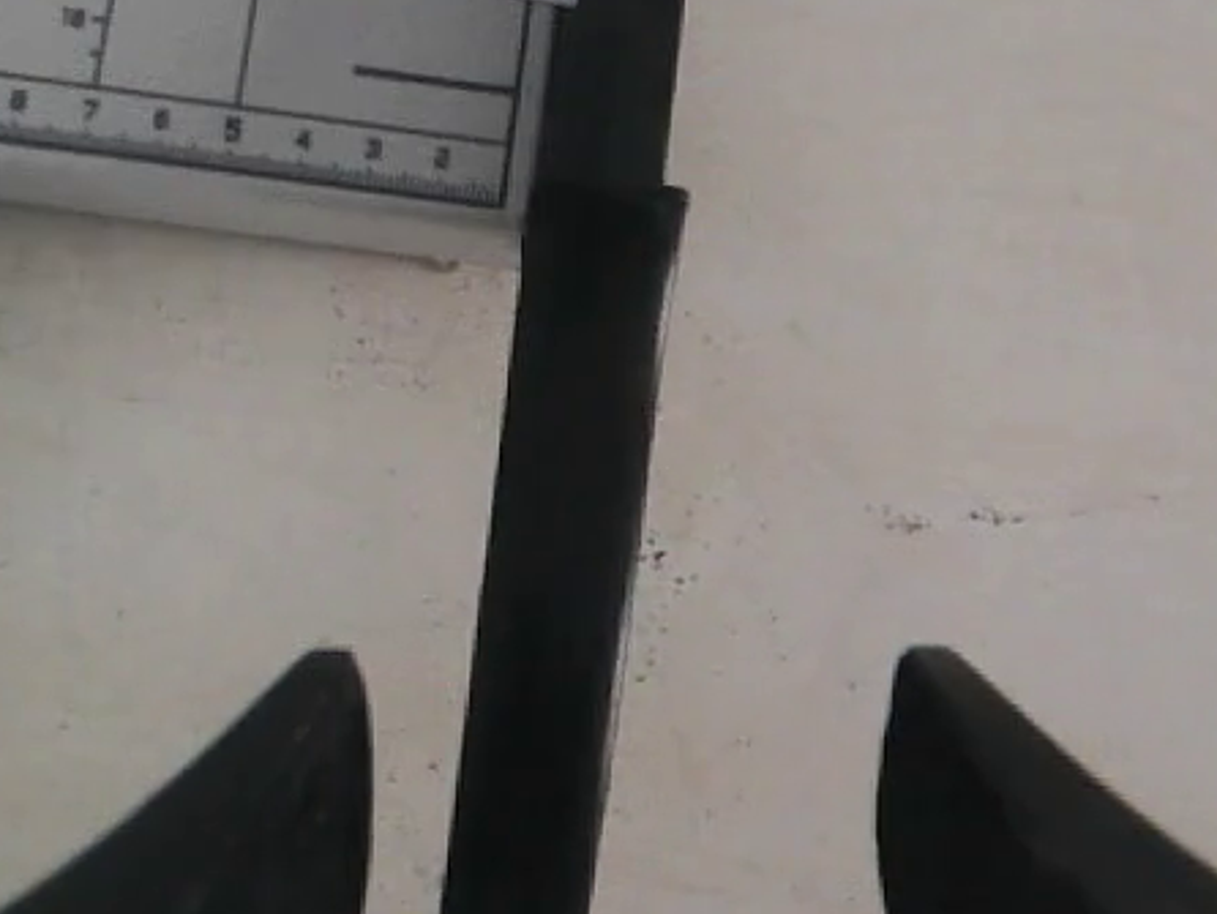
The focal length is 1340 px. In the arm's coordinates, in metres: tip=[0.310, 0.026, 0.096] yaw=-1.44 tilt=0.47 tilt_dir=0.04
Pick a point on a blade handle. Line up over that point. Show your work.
Blade handle: at (563, 609)
Where the gripper would land: (631, 741)
Error right in the picture ≈ -0.006 m
Error up in the picture ≈ 0.013 m
Picture right, in the arm's axes = (cos(yaw), sin(yaw)) = (cos(-1.44), sin(-1.44)) = (0.130, -0.991)
Picture up, in the arm's axes = (-sin(yaw), cos(yaw)) = (0.991, 0.130)
Move = error right * picture right + error up * picture up = -0.006 * (0.130, -0.991) + 0.013 * (0.991, 0.130) = (0.012, 0.008) m
New position = tip + move = (0.310, 0.026) + (0.012, 0.008) = (0.322, 0.034) m
Distance to move = sqrt(0.012^2 + 0.008^2) = 0.014 m
Already lined up (within 0.02 m)? 0.014 < 0.02, so yes
